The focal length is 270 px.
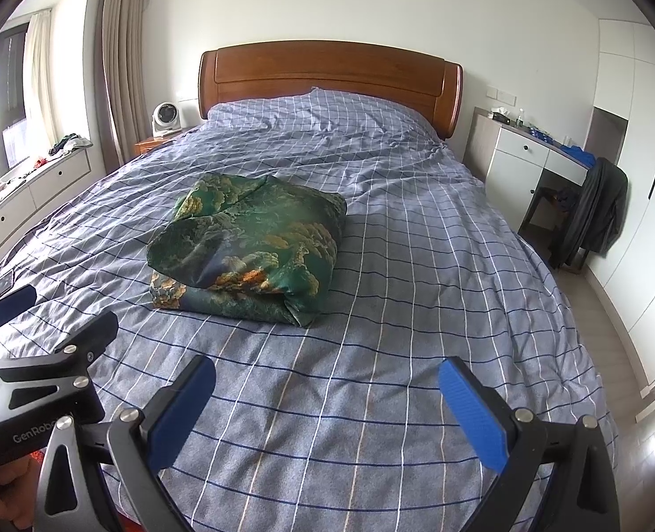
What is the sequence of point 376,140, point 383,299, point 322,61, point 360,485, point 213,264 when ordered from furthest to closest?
point 322,61, point 376,140, point 383,299, point 213,264, point 360,485

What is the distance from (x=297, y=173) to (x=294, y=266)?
0.525 m

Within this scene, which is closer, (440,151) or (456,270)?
(456,270)

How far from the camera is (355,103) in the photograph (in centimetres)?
134.6

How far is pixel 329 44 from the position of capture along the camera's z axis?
4.419 feet

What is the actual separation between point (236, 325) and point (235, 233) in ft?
0.414

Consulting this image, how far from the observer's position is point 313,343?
34.0cm

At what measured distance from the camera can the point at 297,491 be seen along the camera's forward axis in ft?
0.643

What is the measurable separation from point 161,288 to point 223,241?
11.9 centimetres

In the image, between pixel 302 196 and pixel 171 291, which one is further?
pixel 302 196

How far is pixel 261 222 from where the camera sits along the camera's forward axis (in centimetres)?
37.9

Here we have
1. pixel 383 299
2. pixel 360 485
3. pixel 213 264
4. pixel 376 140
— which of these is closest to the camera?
pixel 360 485

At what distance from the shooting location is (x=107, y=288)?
1.136 feet

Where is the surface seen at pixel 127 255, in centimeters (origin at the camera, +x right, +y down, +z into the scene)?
(-37.7, -2.4, 41.2)

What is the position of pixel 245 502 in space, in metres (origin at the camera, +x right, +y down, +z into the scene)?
(-0.079, 0.227, 0.178)

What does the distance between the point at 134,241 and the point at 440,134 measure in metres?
1.856

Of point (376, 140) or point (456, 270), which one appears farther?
point (376, 140)

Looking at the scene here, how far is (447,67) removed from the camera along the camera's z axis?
1.339m

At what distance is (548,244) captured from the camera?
1.775 meters

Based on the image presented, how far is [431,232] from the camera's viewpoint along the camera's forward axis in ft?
1.817

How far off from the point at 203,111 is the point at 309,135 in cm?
108.2

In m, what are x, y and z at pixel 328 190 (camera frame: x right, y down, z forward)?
(0.003, -0.204, 0.711)

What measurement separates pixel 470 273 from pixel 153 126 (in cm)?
232.6
